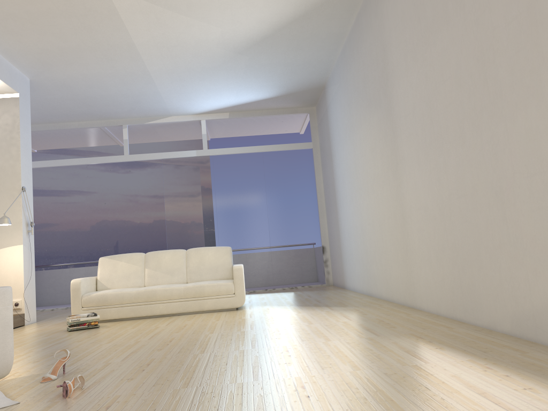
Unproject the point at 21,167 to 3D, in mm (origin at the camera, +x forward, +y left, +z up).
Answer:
(6626, 3523, 534)

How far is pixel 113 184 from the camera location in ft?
46.8

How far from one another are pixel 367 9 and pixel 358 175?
2.12 m

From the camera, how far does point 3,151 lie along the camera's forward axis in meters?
6.62

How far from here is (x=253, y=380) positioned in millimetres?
2416

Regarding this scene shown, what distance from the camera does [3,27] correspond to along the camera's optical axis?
5593mm

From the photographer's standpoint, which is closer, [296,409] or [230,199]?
[296,409]

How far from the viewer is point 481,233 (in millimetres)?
3262

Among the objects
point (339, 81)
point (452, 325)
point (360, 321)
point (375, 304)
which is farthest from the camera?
point (339, 81)

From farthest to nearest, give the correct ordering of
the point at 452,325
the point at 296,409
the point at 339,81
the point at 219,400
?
the point at 339,81 > the point at 452,325 > the point at 219,400 > the point at 296,409

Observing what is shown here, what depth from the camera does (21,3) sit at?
5147mm

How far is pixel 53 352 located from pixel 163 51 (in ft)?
14.1

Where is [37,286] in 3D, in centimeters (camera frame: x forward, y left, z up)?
(1000, 498, -171)

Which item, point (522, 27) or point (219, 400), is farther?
point (522, 27)

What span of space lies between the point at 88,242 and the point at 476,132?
12332 mm

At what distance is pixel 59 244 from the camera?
42.5ft

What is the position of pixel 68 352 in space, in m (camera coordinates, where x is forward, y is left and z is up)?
(3.01, 1.30, -0.93)

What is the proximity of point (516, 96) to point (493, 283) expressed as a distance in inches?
48.2

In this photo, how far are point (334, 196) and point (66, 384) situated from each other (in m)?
6.40

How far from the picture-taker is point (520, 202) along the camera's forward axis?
2.78 meters

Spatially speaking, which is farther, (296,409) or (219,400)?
(219,400)

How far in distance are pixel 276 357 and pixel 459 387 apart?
1.22 m

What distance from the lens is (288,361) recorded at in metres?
2.80
